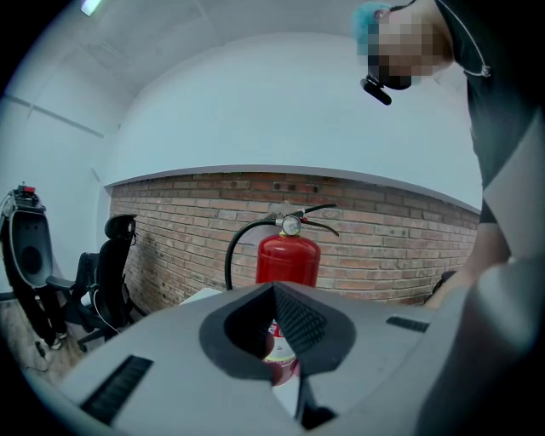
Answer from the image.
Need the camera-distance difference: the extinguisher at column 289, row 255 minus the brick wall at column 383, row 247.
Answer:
-12.8 inches
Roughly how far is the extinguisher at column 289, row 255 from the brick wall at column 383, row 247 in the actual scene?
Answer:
25.7 inches
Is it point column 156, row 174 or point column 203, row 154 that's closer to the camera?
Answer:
point column 203, row 154
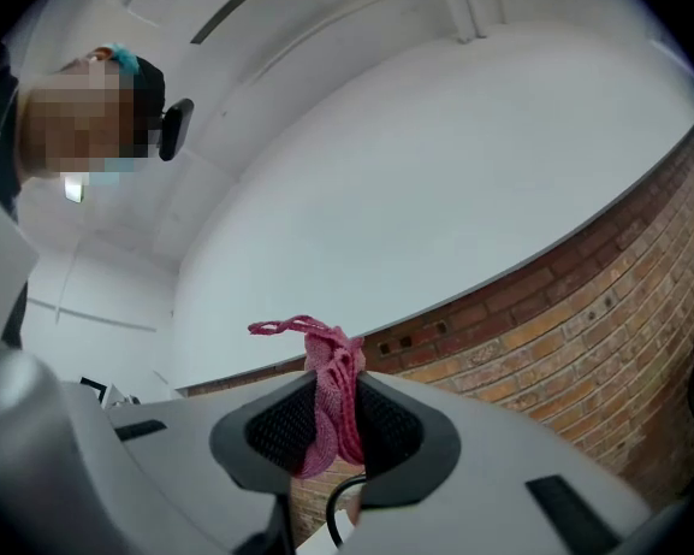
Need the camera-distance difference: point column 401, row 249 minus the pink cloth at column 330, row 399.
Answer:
15.5 inches
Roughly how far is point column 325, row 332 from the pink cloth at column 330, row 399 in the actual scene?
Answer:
1.6 inches
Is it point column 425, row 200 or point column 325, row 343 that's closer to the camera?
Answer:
point column 325, row 343
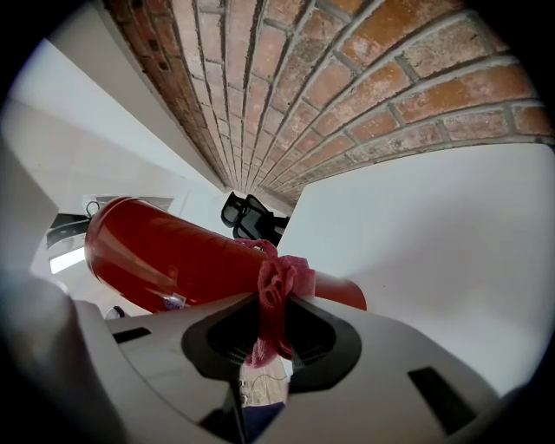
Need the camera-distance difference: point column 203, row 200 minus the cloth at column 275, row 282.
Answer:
91.5 inches
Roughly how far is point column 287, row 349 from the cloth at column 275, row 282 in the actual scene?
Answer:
2.5 inches
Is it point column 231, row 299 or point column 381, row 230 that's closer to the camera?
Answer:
point column 231, row 299
